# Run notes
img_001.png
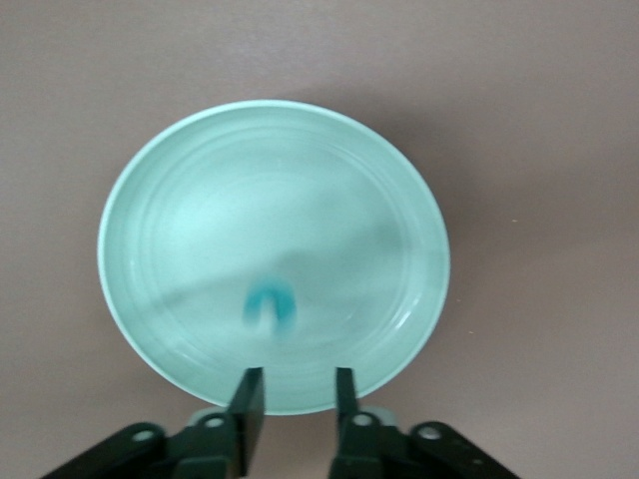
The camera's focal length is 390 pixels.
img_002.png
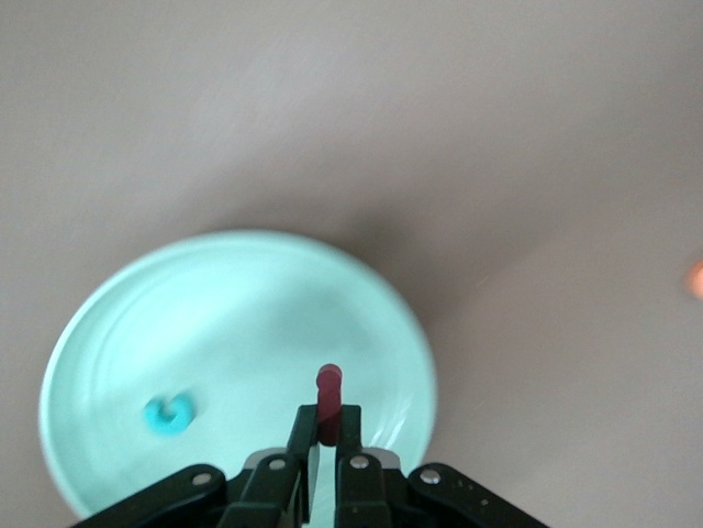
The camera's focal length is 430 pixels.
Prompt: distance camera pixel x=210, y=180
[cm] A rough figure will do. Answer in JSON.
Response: {"result_cm": 22}

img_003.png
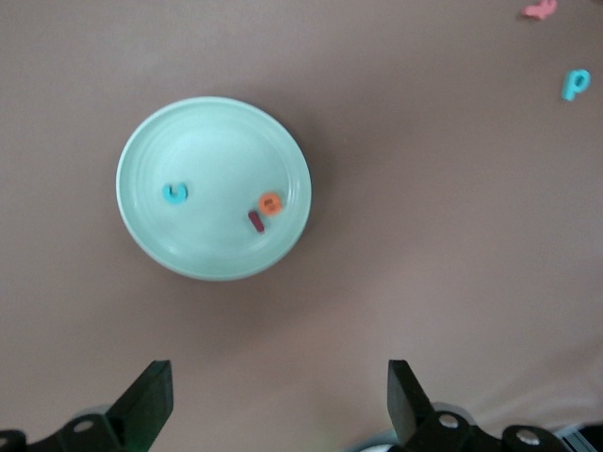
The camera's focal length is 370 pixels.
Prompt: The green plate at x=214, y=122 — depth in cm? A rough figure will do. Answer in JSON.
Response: {"result_cm": 36}

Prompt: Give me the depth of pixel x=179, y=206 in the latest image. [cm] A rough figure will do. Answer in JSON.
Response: {"result_cm": 40}

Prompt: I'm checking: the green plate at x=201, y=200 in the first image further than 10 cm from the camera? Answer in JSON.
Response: {"result": true}

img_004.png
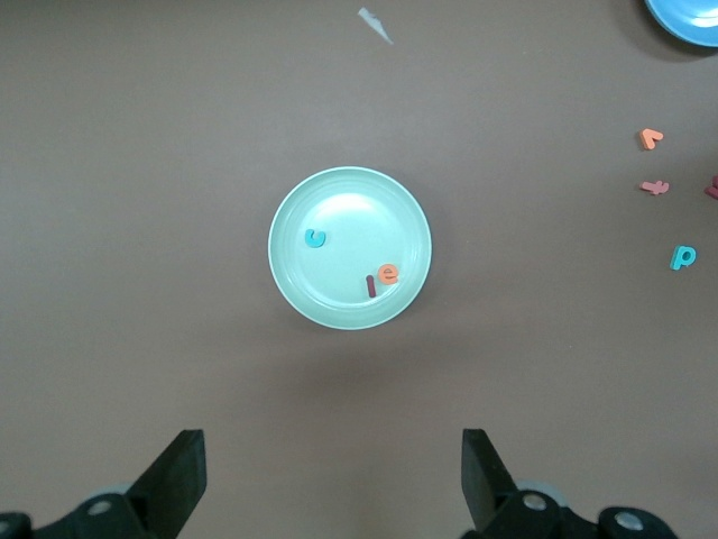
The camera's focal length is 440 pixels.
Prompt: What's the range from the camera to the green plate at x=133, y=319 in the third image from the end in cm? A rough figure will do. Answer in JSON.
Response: {"result_cm": 21}

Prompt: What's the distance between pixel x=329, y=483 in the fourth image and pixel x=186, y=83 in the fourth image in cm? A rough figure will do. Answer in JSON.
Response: {"result_cm": 55}

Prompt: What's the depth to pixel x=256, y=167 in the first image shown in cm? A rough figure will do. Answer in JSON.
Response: {"result_cm": 21}

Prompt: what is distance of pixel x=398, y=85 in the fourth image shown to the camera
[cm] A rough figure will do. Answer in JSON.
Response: {"result_cm": 52}

